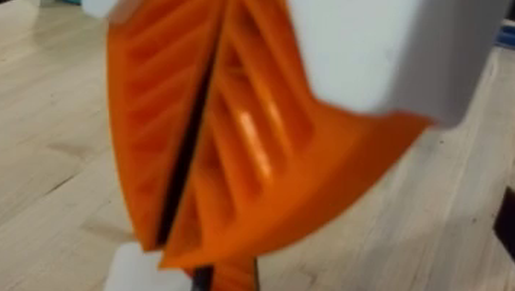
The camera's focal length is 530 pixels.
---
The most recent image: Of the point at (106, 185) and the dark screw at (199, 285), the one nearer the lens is the dark screw at (199, 285).
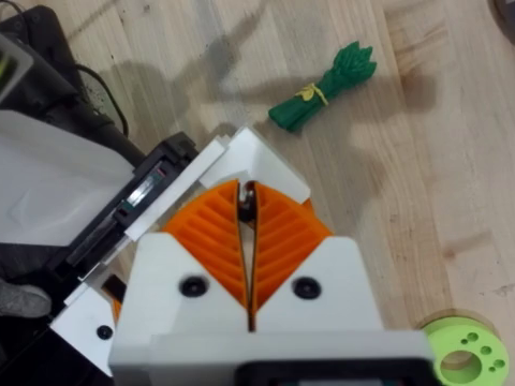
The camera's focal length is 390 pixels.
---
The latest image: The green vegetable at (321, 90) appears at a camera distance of 13.4 in.
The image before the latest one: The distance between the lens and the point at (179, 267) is 5.1 in.
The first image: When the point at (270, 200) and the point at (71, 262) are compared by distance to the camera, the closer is the point at (270, 200).
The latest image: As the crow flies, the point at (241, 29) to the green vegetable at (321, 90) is 3.7 in.
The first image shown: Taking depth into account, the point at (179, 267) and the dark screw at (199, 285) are 0.3 in apart.
